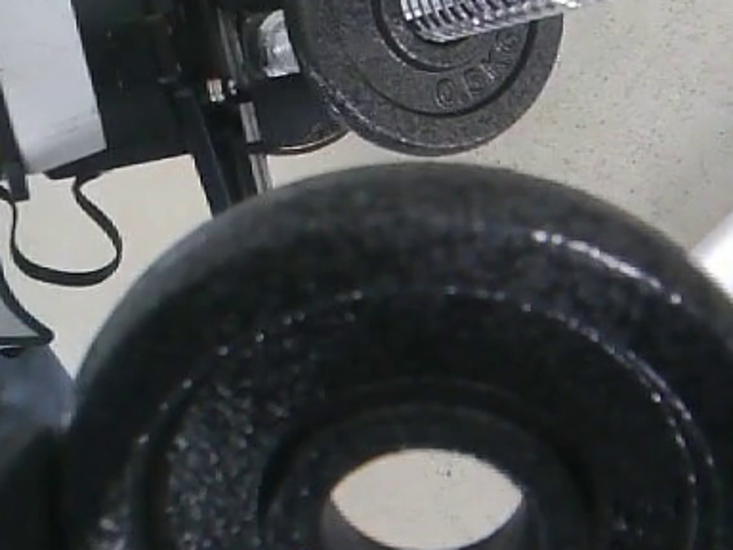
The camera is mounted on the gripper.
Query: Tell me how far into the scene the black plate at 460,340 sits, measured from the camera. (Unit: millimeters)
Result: 89 mm
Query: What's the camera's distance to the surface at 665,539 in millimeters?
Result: 97 mm
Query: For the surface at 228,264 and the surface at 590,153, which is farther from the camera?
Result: The surface at 590,153
